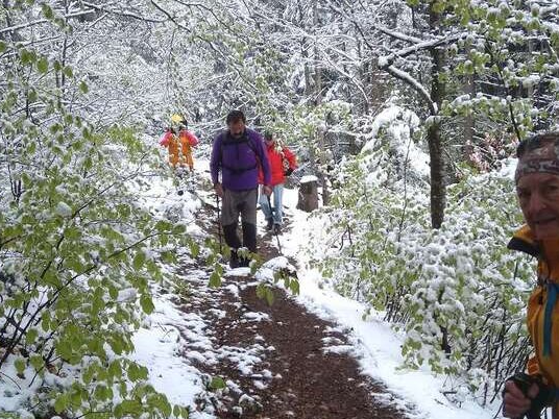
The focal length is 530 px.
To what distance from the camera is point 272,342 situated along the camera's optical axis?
5924mm

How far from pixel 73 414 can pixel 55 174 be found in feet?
4.89

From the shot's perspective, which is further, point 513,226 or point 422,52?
point 422,52

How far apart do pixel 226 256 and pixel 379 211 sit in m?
5.01

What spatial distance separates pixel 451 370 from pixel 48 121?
14.5ft

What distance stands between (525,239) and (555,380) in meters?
0.55

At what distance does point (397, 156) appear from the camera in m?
9.22

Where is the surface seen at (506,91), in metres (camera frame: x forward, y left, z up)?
(5.49, -2.40, 1.25)

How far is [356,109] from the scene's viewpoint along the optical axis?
71.9ft

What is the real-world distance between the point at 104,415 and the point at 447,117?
4.23 metres

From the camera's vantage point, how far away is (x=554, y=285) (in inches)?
75.4

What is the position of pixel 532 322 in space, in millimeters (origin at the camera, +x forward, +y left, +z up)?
(2113, -1030, -461)

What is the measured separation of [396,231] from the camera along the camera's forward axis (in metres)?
6.78

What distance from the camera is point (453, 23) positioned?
7.02 metres

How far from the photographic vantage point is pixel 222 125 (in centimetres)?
2241

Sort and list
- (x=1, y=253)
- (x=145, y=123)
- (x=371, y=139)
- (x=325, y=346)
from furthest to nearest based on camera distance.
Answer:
(x=371, y=139)
(x=145, y=123)
(x=325, y=346)
(x=1, y=253)

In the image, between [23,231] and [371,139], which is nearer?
[23,231]

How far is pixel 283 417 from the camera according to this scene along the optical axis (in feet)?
14.5

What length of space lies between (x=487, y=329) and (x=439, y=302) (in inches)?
41.9

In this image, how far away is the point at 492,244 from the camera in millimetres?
5173

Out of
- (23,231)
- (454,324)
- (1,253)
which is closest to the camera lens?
(23,231)

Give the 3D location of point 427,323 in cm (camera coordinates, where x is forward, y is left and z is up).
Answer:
(475, -134, -104)
